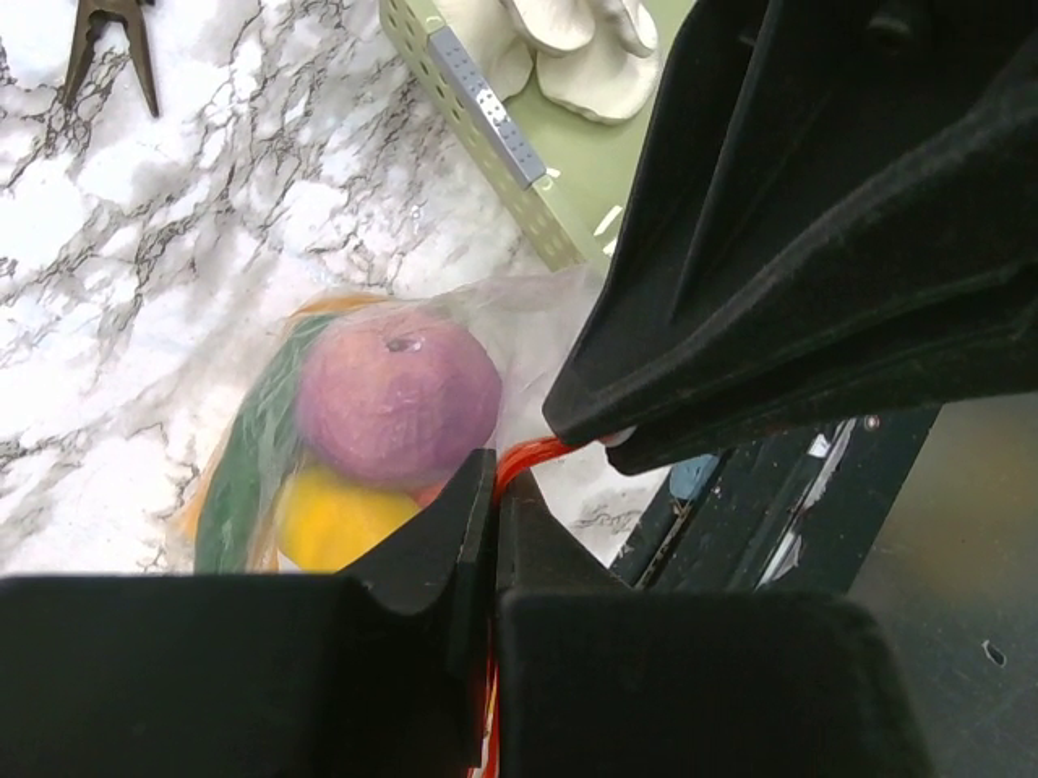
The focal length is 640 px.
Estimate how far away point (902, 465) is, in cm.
43.8
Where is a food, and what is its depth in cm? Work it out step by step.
Location: (398, 401)
Edge pixels: (301, 374), (495, 422)
Apparent size = √((495 - 301)² + (422 - 374)²) = 200 px
Actual size ≈ 6.8 cm
Depth = focal length · actual size / apparent size = 640 · 6.8 / 200 = 21.8 cm
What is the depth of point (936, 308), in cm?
7.4
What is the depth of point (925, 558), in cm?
44.1
